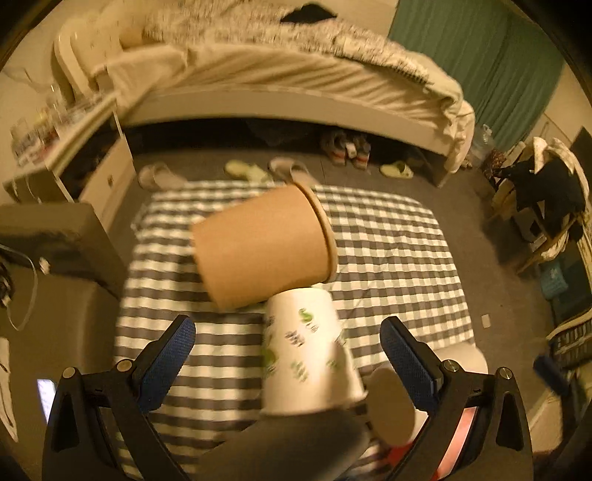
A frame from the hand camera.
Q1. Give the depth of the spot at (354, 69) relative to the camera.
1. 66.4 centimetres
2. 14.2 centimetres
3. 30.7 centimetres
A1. 1

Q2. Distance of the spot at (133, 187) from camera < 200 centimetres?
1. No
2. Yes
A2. 2

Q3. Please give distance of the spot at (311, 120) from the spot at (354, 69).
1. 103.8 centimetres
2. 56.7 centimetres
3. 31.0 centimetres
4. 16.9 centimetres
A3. 3

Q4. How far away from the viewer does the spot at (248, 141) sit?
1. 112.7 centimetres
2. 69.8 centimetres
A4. 1

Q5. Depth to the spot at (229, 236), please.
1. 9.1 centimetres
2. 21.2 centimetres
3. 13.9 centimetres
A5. 3

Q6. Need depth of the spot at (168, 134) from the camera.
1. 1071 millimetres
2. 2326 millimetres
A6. 1

